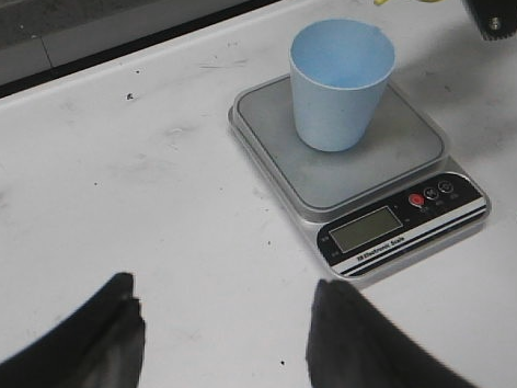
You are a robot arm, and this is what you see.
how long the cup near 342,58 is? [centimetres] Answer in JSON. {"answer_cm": 9.9}
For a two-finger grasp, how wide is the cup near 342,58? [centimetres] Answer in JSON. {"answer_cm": 6.6}
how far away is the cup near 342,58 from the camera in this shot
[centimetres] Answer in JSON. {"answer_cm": 42.4}
